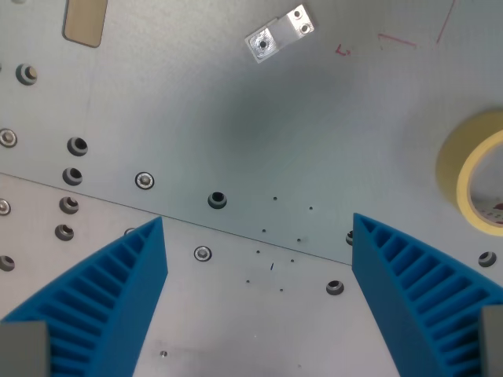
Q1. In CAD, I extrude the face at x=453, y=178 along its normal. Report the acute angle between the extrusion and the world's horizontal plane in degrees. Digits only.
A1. 1

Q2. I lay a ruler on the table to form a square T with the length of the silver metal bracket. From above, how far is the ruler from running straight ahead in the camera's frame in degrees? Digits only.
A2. 30

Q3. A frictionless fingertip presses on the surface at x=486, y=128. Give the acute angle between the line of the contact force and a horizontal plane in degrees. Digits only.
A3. 4

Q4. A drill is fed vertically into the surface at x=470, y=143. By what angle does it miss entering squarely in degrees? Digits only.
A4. 87

